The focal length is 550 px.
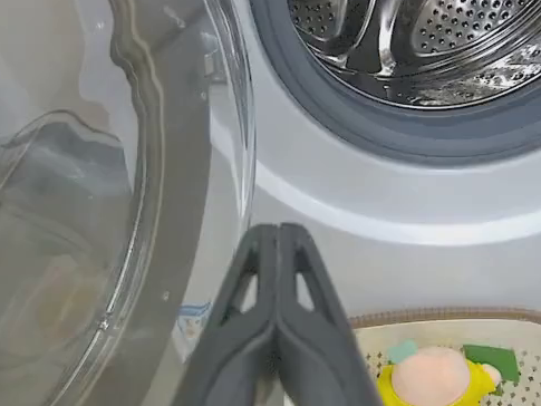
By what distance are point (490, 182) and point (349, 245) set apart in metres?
0.15

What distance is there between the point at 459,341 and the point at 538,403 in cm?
11.4

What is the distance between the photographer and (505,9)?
0.75 m

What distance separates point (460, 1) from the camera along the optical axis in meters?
0.77

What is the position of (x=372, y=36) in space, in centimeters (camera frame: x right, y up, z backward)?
(15.0, 24.8, -81.7)

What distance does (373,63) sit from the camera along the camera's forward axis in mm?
839

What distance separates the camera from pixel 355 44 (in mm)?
828

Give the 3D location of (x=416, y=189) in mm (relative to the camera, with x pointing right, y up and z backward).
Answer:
(137, 12, -516)

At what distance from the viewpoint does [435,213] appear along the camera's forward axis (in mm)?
529

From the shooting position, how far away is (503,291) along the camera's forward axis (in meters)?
0.56

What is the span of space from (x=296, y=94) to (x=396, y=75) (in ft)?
1.34

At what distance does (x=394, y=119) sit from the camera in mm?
494

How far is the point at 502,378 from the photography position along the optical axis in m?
0.54

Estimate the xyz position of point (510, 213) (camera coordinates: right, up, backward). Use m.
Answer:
(0.230, -0.011, -0.519)

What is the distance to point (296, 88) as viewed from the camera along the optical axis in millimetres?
467
